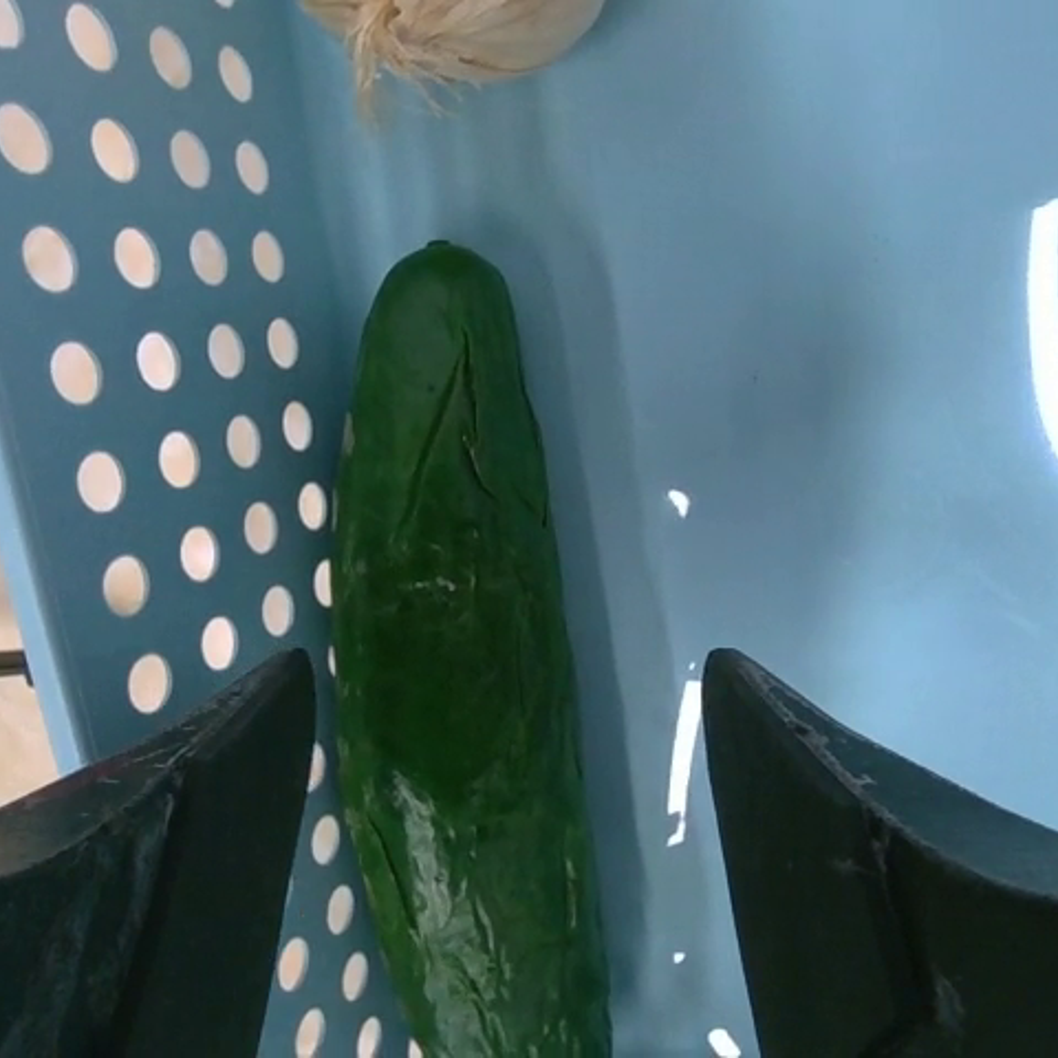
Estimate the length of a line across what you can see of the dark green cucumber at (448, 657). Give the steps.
True size ≈ 4.1 cm
Opposite edges: (339, 670), (569, 644)
Size in pixels = √((569 - 339)² + (670 - 644)²) = 231 px
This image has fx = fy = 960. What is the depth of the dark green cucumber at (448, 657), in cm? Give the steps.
Distance = focal length × true size / size in pixels = 960 × 4.1 / 231 = 17.0 cm
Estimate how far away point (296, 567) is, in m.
0.17
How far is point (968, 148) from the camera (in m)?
0.15
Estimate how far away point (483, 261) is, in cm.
16.5
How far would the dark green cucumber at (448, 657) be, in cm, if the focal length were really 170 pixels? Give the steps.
Distance = focal length × true size / size in pixels = 170 × 4.1 / 231 = 3.0 cm
